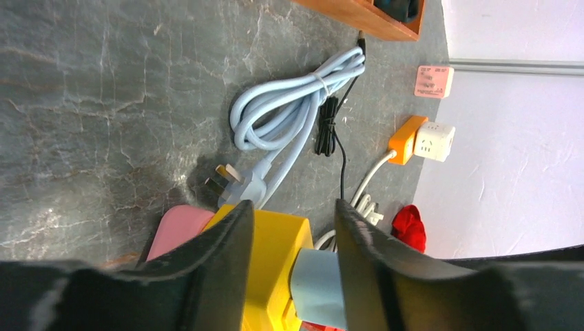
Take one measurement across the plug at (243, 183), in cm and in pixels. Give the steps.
Physical size ≈ 3.9 cm
Opposite edges: (209, 186), (265, 182)
Size in pixels = √((265 − 209)² + (186 − 182)²) = 56 px
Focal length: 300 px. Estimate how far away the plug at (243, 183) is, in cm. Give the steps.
Depth = focal length × physical size ÷ size in pixels = 300 × 3.9 ÷ 56 = 20.9 cm
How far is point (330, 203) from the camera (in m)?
0.397
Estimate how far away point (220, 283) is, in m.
0.083
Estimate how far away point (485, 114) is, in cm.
85.1
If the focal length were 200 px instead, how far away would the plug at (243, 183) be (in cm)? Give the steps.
Depth = focal length × physical size ÷ size in pixels = 200 × 3.9 ÷ 56 = 13.9 cm
